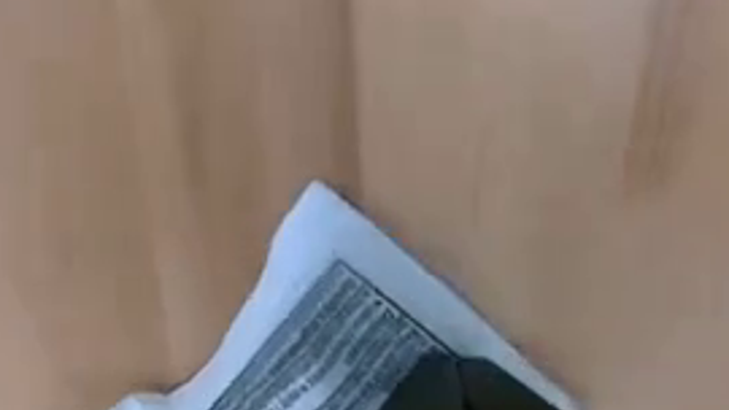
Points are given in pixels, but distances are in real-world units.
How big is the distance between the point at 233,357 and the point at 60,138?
1.30 inches

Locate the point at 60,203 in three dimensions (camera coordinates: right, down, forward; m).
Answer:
(-0.035, 0.000, 0.101)

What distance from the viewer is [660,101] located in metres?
0.100

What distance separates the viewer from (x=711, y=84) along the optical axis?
0.100 metres

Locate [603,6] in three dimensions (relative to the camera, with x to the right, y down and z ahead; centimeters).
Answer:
(2.6, -2.2, 9.6)

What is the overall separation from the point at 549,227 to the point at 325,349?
1.23 inches

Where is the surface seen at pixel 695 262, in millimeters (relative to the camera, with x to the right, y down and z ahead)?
(41, 7, 108)

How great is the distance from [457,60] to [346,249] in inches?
0.99

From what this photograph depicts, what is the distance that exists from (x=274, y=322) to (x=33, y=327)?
0.029 m

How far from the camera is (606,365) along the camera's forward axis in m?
0.112

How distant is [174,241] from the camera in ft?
0.338

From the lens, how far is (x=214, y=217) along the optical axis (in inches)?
4.02

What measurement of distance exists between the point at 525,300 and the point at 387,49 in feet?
0.117

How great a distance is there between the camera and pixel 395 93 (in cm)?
9.8

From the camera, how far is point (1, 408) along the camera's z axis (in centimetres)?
10.9

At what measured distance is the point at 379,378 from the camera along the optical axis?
0.360 ft

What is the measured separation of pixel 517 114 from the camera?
100mm

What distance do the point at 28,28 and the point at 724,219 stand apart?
8.3 centimetres
